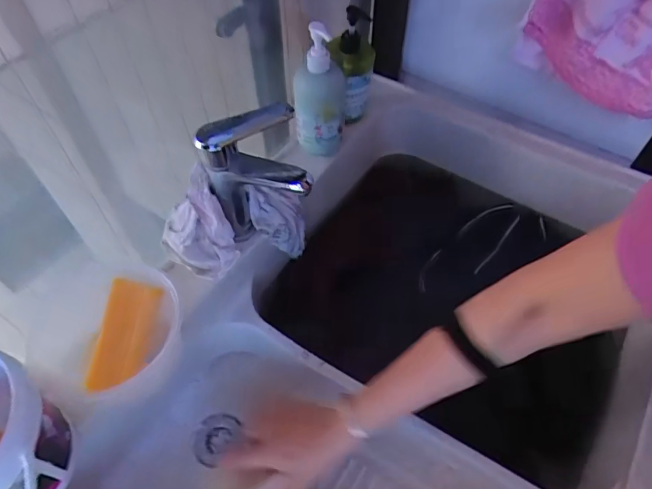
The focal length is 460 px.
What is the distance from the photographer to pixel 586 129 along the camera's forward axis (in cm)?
72.8

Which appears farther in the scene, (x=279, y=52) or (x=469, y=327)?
(x=279, y=52)

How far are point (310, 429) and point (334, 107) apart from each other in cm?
42.3

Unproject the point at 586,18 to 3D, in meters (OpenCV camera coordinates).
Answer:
(0.338, -0.292, 0.598)

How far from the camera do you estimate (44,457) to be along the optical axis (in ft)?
1.323

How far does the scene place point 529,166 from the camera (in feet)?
2.500

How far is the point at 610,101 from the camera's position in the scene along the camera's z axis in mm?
650

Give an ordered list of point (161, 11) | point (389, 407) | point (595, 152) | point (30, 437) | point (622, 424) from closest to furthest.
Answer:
point (30, 437)
point (389, 407)
point (622, 424)
point (161, 11)
point (595, 152)

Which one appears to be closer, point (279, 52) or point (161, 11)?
point (161, 11)

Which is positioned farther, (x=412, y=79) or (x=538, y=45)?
(x=412, y=79)

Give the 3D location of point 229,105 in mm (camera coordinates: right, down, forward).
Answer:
(-172, -248, 822)

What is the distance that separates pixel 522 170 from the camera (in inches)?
30.16

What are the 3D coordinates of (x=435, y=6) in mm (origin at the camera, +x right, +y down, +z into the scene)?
(171, -373, 724)

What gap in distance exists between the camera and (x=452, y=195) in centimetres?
78.5

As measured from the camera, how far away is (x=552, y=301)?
14.66 inches

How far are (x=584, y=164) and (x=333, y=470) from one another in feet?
1.960

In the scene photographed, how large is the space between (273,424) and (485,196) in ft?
1.694

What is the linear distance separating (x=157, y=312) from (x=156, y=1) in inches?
17.76

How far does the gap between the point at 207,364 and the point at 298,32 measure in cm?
51.2

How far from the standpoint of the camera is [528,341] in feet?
1.302

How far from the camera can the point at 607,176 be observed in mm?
728

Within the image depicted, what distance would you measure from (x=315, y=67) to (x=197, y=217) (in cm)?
25.4

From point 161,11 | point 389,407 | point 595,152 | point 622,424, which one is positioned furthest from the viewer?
point 595,152
